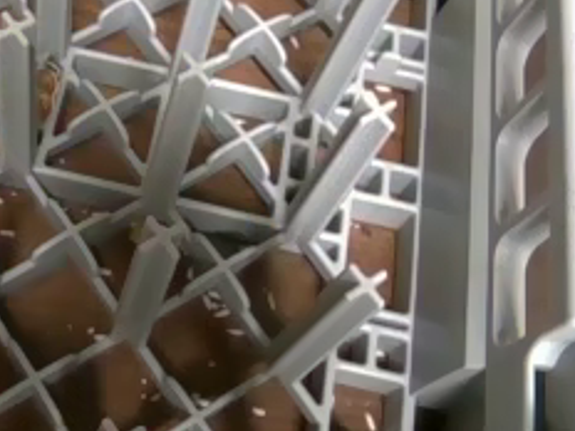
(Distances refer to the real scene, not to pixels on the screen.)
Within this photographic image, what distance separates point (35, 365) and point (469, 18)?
0.208 metres

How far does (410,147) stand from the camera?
34.3 cm

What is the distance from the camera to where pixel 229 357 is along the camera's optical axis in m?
0.289

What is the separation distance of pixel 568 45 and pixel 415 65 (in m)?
0.098

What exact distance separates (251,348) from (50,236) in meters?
0.084

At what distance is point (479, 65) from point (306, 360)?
127 mm

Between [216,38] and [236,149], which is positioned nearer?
[236,149]

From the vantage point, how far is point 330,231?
31.6 centimetres

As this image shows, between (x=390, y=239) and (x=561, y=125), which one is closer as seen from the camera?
(x=561, y=125)

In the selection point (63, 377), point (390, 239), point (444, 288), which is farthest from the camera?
point (390, 239)

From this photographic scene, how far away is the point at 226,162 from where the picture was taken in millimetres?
310

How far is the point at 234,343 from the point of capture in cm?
29.2

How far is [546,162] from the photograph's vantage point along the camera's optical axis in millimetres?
276

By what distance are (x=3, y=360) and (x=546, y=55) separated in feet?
0.654

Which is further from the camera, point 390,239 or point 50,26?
point 390,239

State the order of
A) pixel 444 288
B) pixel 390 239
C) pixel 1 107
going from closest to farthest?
pixel 1 107, pixel 444 288, pixel 390 239

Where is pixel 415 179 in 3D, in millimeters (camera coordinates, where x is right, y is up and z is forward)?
(46, 13, 328)

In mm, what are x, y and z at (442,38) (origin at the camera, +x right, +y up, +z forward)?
(59, 71, 350)

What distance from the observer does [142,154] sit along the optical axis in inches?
12.14

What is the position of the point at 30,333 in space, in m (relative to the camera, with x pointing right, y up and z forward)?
(-0.089, -0.041, 0.271)

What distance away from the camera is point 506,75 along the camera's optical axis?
296mm

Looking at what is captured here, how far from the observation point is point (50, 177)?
0.942ft

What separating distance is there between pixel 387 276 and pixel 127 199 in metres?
0.104
